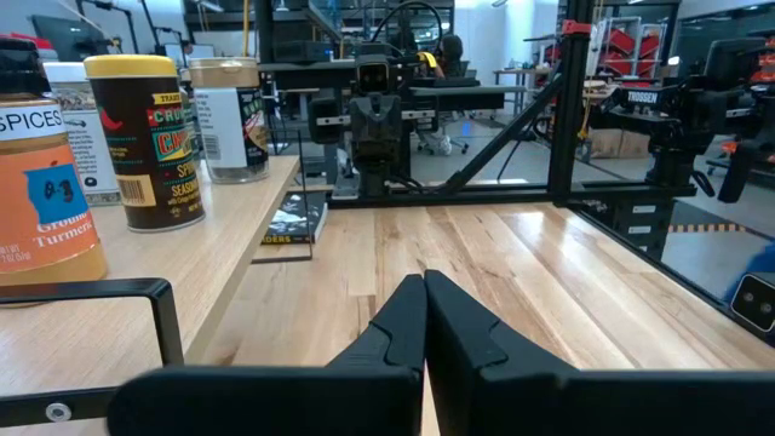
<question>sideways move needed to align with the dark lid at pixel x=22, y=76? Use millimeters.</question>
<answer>164mm to the left.</answer>
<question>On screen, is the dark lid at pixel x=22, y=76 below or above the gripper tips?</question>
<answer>Above.</answer>
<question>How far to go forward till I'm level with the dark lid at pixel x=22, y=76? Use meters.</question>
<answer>0.076m.</answer>
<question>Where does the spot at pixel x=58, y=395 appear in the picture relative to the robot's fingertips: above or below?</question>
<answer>Below.</answer>
